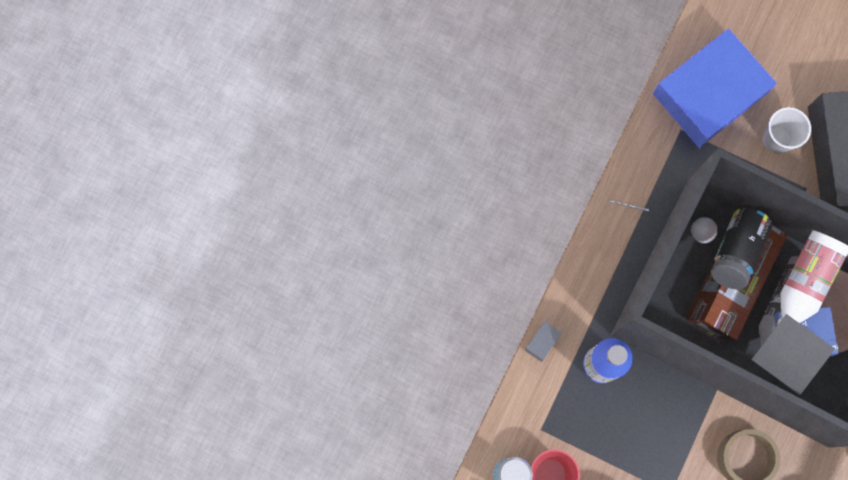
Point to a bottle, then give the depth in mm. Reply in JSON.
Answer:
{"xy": [812, 276], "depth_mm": 1981}

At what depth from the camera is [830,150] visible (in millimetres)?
2131

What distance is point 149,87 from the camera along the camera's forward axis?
3080 millimetres

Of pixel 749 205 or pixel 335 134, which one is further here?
pixel 335 134

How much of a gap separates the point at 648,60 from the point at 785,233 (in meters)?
1.01

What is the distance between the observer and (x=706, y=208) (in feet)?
7.19

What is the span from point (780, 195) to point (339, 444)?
130.0 cm

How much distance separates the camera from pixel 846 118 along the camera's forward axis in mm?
2140

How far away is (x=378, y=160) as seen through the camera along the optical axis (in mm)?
3052

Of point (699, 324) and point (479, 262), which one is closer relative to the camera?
point (699, 324)

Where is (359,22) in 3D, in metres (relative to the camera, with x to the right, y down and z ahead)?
(-0.156, -0.525, 3.112)

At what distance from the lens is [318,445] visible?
2.93m

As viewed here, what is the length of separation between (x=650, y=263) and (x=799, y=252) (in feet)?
0.90

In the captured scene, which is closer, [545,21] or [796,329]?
[796,329]

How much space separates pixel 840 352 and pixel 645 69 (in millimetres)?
1129

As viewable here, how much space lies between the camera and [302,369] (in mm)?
2963

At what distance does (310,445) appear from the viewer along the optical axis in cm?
293.2

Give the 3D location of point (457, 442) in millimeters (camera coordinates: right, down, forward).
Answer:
(76, 461, 2935)
